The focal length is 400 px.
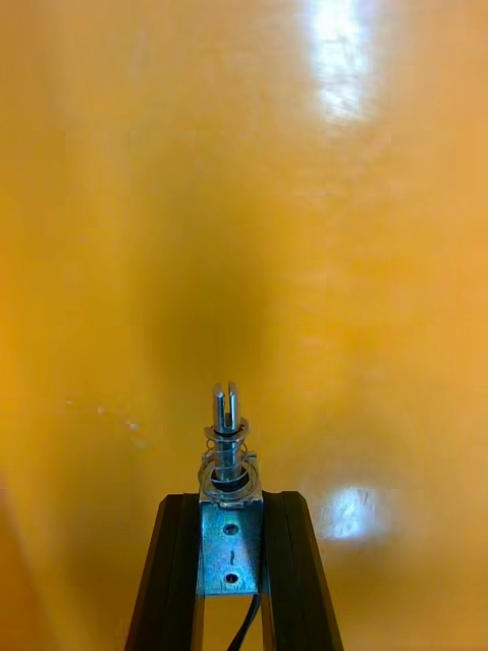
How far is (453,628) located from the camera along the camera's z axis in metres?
0.158

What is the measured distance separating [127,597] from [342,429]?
0.364 ft

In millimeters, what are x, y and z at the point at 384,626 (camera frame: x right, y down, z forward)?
(55, 117, 159)

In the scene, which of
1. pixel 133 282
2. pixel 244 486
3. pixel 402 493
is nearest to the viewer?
pixel 244 486

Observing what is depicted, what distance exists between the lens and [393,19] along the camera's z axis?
0.093 meters

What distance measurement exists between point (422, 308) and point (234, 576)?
0.086 m

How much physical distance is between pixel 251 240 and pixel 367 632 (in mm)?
159

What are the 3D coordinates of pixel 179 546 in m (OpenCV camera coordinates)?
(-0.013, 0.045, 0.082)

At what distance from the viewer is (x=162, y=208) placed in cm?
10.9

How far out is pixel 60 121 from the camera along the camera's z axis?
102 millimetres

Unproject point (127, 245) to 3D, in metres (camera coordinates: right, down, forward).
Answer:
(-0.033, -0.023, 0.112)

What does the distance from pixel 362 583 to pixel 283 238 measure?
132 millimetres

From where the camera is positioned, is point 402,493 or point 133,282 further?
point 402,493

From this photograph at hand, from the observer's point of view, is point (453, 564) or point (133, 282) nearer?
point (133, 282)

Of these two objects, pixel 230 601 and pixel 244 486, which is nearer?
pixel 244 486

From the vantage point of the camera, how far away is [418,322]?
0.118m

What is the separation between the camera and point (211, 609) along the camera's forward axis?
158mm

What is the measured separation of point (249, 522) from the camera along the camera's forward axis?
0.300ft

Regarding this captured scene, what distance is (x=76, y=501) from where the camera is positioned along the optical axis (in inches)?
5.63

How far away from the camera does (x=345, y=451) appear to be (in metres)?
0.133

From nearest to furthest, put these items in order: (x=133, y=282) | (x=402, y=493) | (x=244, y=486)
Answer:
(x=244, y=486), (x=133, y=282), (x=402, y=493)

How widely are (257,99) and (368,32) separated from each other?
1.18 inches

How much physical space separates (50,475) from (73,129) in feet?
0.371
